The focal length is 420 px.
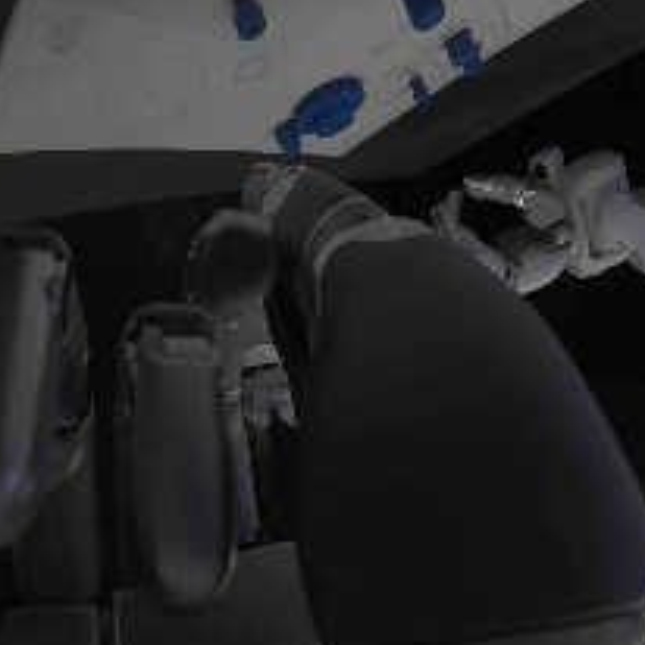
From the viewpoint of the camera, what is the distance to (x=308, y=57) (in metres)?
0.249

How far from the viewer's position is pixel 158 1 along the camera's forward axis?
0.443 feet

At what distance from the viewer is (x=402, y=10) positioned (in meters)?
0.234

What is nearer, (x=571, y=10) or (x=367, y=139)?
(x=571, y=10)

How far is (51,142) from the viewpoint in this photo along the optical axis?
20.1 centimetres

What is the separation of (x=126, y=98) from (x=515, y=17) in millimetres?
305

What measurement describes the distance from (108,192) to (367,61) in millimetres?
218

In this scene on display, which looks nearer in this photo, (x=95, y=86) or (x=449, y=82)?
(x=95, y=86)

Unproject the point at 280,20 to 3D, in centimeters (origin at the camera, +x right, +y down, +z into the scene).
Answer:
(-2.2, -12.2, 19.0)

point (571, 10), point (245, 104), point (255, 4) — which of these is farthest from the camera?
point (571, 10)

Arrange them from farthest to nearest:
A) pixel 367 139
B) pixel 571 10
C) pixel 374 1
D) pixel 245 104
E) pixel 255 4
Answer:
pixel 367 139 → pixel 571 10 → pixel 245 104 → pixel 374 1 → pixel 255 4

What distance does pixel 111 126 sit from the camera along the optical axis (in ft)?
0.724

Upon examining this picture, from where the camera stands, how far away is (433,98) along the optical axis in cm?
43.9

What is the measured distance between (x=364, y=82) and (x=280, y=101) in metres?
0.075

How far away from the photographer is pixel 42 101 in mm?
168

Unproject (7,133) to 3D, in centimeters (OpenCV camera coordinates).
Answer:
(-16.2, -7.5, 17.2)

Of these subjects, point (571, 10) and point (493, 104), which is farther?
point (493, 104)

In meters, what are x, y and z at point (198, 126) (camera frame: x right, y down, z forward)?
(-0.086, -0.108, 0.273)

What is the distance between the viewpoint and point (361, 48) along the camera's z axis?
26.1 centimetres

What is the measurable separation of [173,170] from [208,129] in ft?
0.192

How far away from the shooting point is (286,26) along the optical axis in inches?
7.81

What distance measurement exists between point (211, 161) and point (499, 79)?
366 millimetres

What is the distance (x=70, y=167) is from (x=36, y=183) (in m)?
0.025
